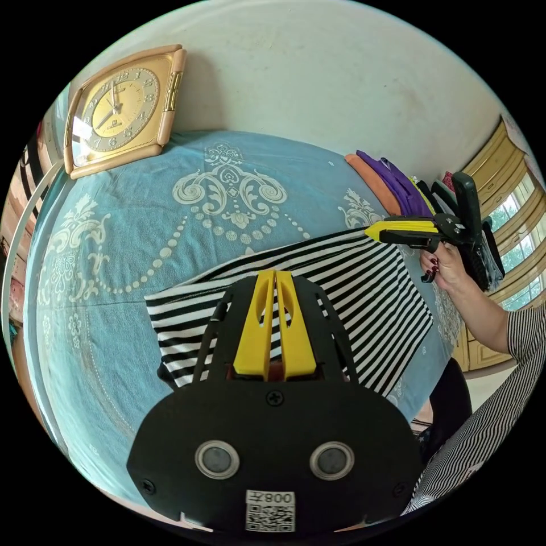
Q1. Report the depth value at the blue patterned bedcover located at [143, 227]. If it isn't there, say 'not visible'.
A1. ~10.7in

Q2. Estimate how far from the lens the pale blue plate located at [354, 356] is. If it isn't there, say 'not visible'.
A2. not visible

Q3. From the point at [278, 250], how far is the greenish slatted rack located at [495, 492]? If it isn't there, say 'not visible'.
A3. not visible

